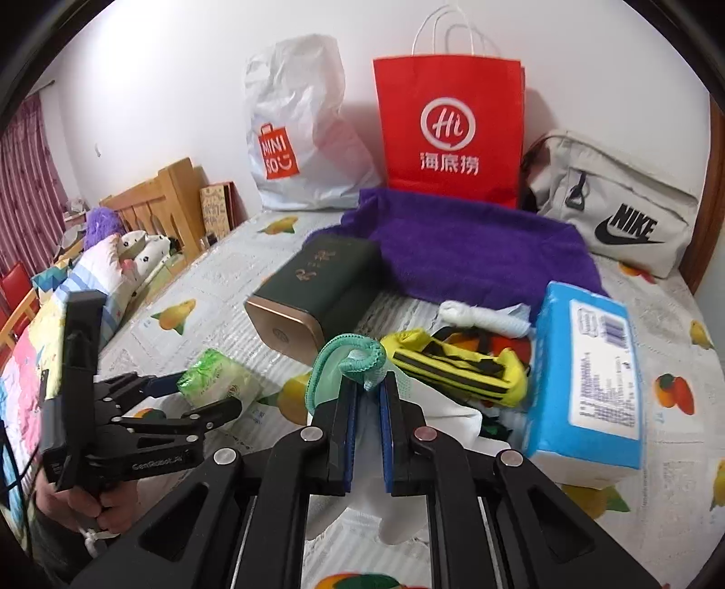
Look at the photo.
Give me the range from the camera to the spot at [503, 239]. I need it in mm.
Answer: 366 millimetres.
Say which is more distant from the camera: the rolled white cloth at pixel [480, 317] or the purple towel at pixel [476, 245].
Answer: The purple towel.
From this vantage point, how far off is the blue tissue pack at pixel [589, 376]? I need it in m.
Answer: 0.141 metres.
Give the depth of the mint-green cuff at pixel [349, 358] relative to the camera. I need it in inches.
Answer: 4.6 inches.
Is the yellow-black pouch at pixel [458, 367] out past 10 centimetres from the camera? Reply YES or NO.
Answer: YES.
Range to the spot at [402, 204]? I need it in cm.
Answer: 43.7 centimetres.
